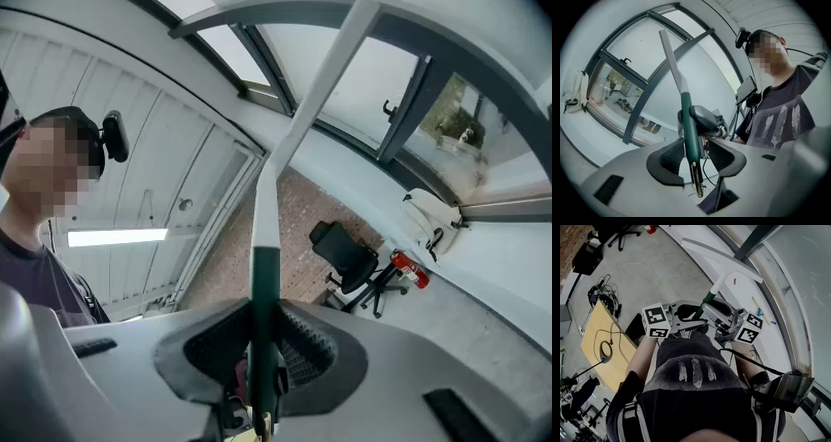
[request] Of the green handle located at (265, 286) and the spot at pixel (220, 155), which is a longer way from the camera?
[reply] The spot at pixel (220, 155).
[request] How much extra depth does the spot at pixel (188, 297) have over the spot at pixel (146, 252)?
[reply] 1.32m.
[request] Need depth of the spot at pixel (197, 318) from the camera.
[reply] 0.07m.
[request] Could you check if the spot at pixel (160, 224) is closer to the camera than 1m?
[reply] No.
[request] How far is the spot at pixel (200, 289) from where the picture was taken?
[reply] 3.22m.
